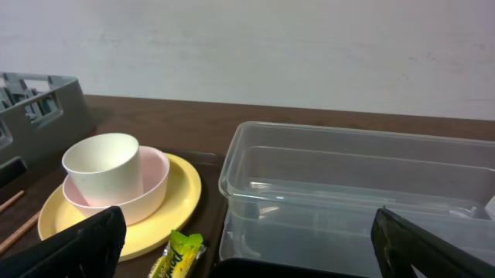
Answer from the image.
Question: Identify the direction, left or right, in which the pink bowl at pixel (x=138, y=208) must move to be horizontally centred in the picture.
Answer: Right.

Question: Are the fingertips left or right of the white cup from this viewpoint?
Answer: Right.

Question: For the gripper to distance itself from the plate at pixel (x=148, y=232), does it need to move left or right?
Answer: Right.

Question: To be placed on the plate at pixel (x=148, y=232), does the white cup have to go down or up in the frame?
Answer: Down.

